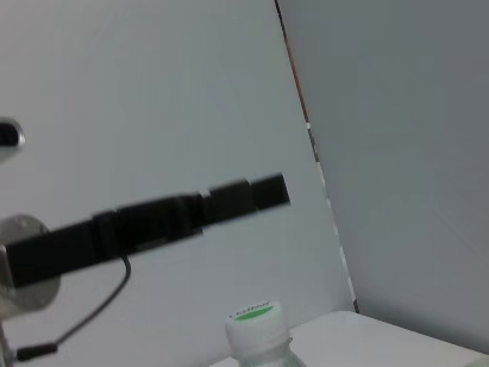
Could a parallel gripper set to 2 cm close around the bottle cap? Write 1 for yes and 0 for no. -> 0
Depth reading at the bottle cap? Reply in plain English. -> Roughly 36 cm.
